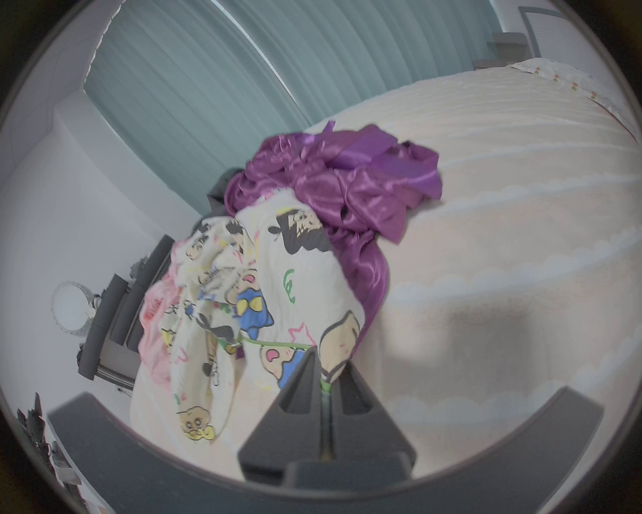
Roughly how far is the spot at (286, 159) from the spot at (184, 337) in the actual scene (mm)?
245 millimeters
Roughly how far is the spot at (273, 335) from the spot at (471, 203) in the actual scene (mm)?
186 millimeters
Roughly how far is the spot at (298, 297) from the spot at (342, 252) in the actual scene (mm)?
62 millimeters
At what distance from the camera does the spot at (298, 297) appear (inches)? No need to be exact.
4 inches
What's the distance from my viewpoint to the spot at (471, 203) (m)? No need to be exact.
0.11 meters
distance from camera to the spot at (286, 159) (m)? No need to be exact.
0.21 meters
